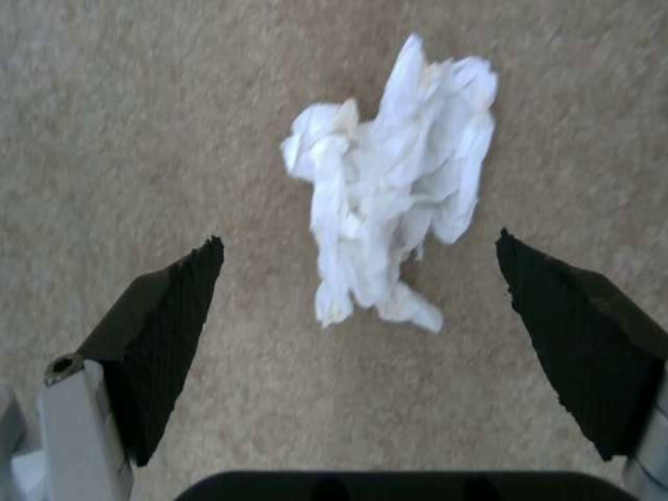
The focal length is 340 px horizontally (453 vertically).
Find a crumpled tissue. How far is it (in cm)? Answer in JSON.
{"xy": [390, 180], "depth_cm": 13.6}
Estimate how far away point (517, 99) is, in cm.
14.3
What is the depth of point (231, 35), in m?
0.173
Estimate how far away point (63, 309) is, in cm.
20.9
